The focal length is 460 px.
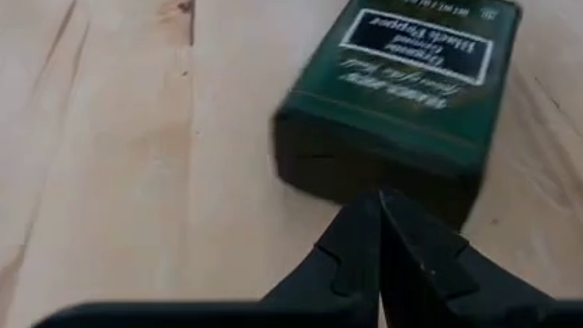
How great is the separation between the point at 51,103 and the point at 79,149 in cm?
2.7

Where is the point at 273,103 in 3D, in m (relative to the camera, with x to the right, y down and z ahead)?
(-0.006, -0.022, 0.165)

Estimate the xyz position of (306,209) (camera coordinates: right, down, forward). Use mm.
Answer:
(5, 13, 138)

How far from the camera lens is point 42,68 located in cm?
18.1

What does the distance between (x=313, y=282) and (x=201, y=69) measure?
0.130 m

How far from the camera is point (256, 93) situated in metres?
0.168

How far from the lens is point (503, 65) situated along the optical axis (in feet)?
0.409

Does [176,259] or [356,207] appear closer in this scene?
[356,207]

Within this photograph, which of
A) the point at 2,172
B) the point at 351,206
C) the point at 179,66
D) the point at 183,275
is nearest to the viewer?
the point at 351,206

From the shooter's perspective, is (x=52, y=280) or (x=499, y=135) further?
(x=499, y=135)

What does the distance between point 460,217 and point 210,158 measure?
8.0cm

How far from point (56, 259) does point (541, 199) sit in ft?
0.467

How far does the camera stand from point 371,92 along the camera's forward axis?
0.118 metres

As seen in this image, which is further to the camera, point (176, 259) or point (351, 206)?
point (176, 259)

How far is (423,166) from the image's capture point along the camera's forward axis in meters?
0.106

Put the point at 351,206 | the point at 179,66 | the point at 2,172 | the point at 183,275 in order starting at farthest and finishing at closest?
the point at 179,66
the point at 2,172
the point at 183,275
the point at 351,206

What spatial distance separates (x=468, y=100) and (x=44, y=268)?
122mm

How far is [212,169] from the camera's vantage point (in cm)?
14.8

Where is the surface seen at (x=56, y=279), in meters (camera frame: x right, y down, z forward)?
(-0.062, 0.030, 0.128)

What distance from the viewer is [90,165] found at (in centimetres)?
15.1

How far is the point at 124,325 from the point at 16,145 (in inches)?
5.69

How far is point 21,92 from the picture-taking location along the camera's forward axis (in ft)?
0.568

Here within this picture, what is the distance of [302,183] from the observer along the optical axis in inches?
5.36
